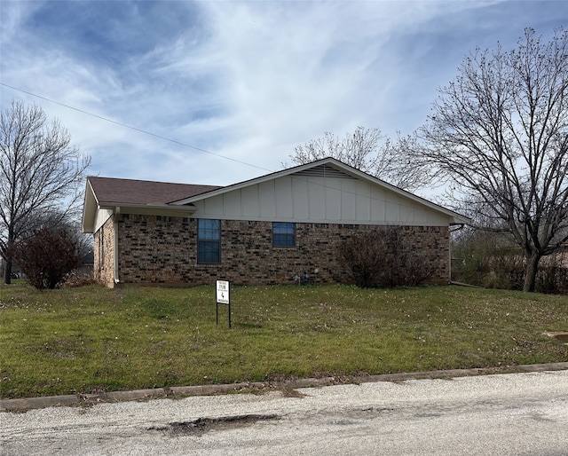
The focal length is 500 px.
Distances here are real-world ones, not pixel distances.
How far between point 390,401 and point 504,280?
62.4ft

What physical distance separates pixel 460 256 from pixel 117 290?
19.2m

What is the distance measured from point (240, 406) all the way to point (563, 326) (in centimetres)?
920

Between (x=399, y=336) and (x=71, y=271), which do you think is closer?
(x=399, y=336)

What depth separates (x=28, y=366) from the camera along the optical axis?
21.3 ft

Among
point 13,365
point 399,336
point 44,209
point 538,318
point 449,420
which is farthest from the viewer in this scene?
point 44,209

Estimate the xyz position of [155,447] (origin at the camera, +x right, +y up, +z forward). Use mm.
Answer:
(-1129, -1934, 4414)

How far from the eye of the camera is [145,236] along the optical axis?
16.3m

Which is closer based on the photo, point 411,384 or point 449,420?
point 449,420

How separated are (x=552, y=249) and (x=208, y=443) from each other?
19519 millimetres

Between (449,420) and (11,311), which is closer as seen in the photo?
(449,420)

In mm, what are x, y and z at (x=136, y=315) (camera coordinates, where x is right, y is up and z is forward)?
(-3068, -1815, 10406)

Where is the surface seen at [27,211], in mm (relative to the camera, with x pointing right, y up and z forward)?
(-15707, 1007, 30750)

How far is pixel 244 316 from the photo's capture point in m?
10.8

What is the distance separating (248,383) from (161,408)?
142cm

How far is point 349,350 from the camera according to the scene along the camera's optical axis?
8.21 metres

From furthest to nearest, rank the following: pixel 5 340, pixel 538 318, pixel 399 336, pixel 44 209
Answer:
1. pixel 44 209
2. pixel 538 318
3. pixel 399 336
4. pixel 5 340

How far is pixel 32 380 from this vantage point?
6.07 metres

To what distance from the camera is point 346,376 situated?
281 inches

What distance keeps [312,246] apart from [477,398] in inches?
487

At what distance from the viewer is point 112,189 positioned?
18047 millimetres

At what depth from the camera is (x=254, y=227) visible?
58.0 feet

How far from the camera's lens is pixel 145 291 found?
14.5m
